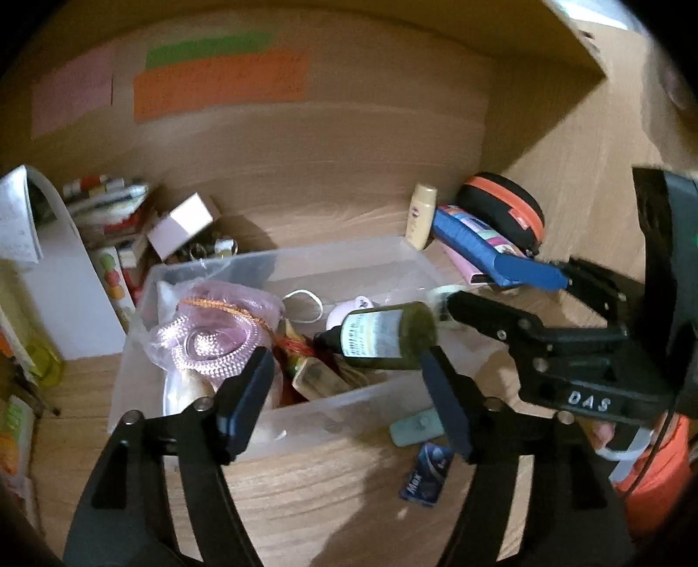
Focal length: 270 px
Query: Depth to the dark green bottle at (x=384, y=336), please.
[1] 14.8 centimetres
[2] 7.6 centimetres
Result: 1
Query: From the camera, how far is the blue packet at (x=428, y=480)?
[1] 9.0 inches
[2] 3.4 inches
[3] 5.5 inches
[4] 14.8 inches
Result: 3
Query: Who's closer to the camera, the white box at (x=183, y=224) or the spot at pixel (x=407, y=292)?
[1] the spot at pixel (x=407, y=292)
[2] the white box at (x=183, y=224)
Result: 2
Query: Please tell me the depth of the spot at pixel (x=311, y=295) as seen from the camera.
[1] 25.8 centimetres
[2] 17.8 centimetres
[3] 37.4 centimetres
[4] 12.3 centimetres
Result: 1
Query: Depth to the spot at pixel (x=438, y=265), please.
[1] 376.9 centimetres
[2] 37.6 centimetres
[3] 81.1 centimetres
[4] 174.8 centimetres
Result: 2
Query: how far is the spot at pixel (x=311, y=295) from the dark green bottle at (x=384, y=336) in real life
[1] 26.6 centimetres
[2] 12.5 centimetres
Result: 2
